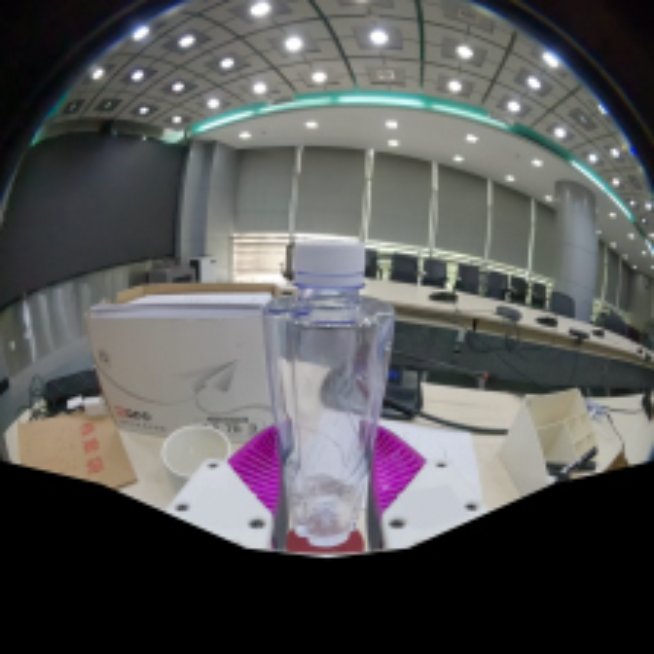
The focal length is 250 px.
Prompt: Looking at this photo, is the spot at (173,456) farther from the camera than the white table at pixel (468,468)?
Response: no

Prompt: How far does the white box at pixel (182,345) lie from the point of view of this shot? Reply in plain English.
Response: The white box at pixel (182,345) lies at roughly 0.28 m from the camera.

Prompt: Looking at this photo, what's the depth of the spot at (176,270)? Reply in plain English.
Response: From the viewpoint of this photo, the spot at (176,270) is 3.25 m away.

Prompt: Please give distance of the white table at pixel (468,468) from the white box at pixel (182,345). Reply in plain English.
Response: distance from the white table at pixel (468,468) to the white box at pixel (182,345) is roughly 0.46 m

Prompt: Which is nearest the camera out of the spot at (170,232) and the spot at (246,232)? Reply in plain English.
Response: Comparing the spot at (170,232) and the spot at (246,232), the smaller distance from the camera belongs to the spot at (170,232).

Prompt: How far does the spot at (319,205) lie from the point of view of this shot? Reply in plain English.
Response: Relative to the camera, the spot at (319,205) sits at a depth of 4.60 m.

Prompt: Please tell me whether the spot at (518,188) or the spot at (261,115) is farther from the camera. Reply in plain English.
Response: Of the spot at (518,188) and the spot at (261,115), the one with the larger depth is the spot at (518,188).

